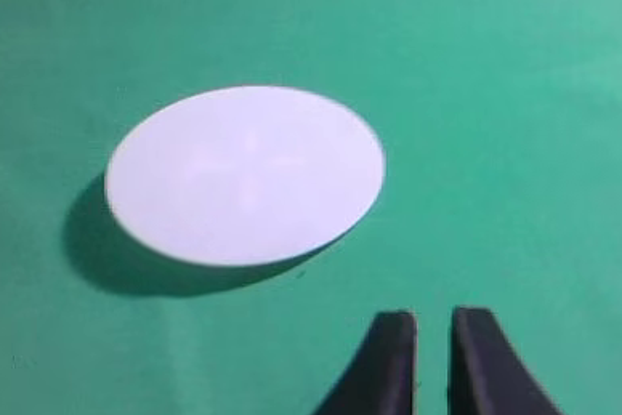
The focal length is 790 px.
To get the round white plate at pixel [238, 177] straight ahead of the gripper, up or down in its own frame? down
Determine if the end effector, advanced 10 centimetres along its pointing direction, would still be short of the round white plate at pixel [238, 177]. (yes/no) yes
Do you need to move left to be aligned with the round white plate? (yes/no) yes
